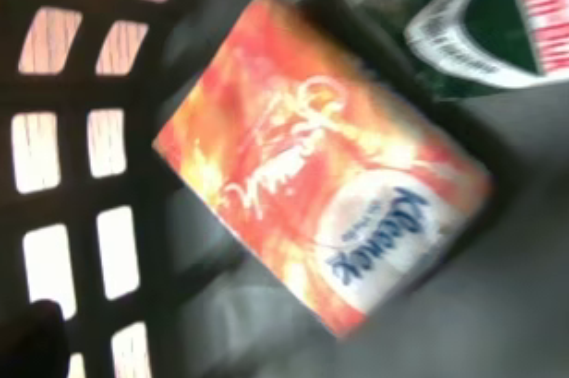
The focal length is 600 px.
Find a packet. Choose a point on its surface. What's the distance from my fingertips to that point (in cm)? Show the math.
Where the fingertips would meet: at (320, 336), depth ≈ 9.5 cm
Packet: at (344, 189), depth ≈ 14.2 cm
Ahead = object depth − fingertip depth = 14.2 − 9.5 = 4.7 cm
Right of the fingertips ≈ 0.5 cm
Down from the fingertips ≈ -1.8 cm
Total distance = √(ahead² + right² + down²) = √(4.7² + 0.5² + (-1.8)²) = 5.1 cm
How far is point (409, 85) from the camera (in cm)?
15.8
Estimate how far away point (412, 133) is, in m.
0.138
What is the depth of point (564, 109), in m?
0.148
